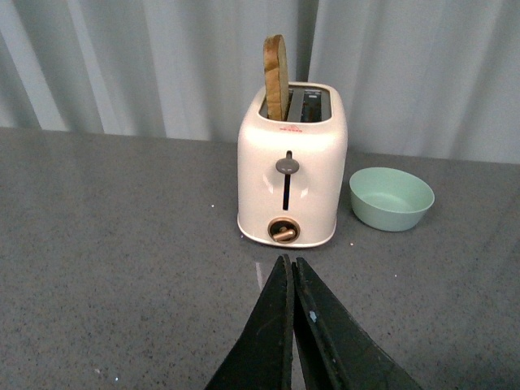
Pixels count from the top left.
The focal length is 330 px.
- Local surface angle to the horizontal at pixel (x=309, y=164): 85°
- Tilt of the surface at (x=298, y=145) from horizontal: 52°
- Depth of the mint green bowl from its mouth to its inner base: 4.3cm
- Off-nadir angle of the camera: 58°
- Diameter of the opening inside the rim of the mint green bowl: 12.4cm
